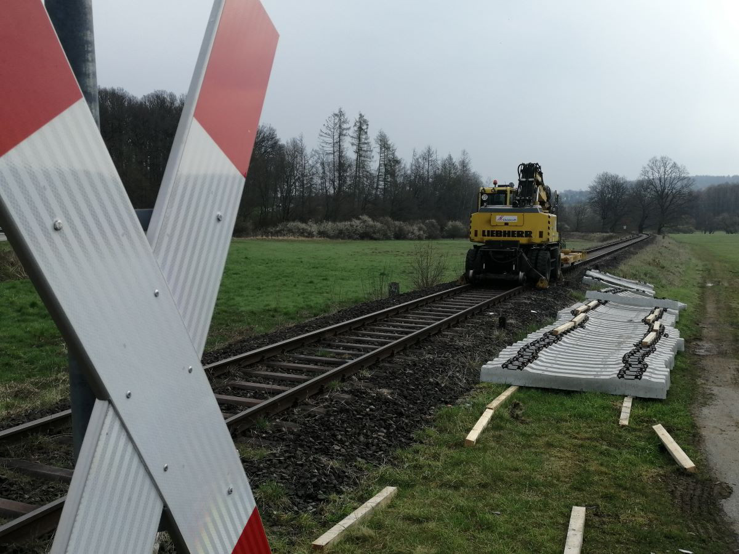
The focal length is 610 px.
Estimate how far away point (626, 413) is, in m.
7.047
